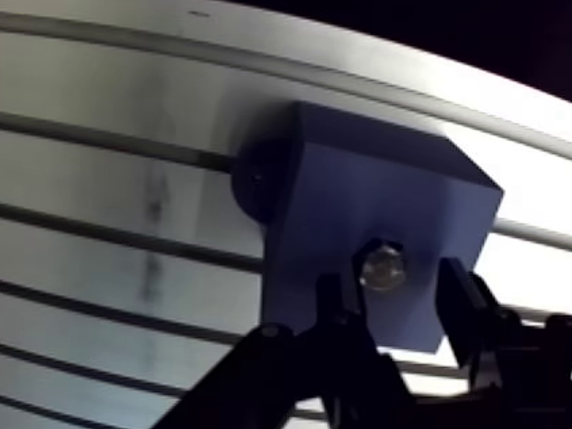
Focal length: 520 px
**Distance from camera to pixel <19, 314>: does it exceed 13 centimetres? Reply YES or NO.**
YES

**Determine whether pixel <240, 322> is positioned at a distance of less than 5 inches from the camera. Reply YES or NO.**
NO

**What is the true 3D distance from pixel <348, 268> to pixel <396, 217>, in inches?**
Looks like 1.0 inches.

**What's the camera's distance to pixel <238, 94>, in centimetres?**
That's 23.0 centimetres.

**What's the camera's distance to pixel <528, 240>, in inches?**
That's 10.4 inches.

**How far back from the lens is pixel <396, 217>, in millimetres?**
About 174 millimetres from the camera.

